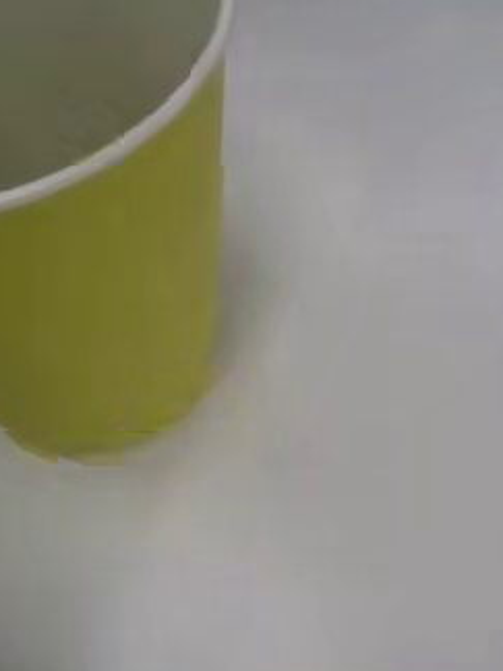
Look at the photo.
Of the pair the green bin at (58, 286) and the spot at (44, 54), the one farther out is the spot at (44, 54).
The spot at (479, 634) is at a depth of 390 mm.
Relative to the camera, the spot at (150, 344) sits at a depth of 384 mm.
